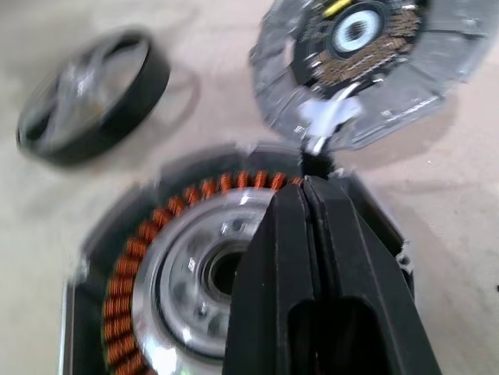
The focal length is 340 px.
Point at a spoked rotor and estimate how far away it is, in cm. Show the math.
Position in the image: (91, 99)
Endpoints: (38, 157), (153, 42)
Size in the image = √((153 - 38)² + (157 - 42)²) = 163 px
True size ≈ 7.4 cm
Distance = focal length · true size / size in the image = 340 · 7.4 / 163 = 15.4 cm
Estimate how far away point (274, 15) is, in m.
0.145
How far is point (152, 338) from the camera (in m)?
0.091
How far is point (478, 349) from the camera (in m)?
0.097
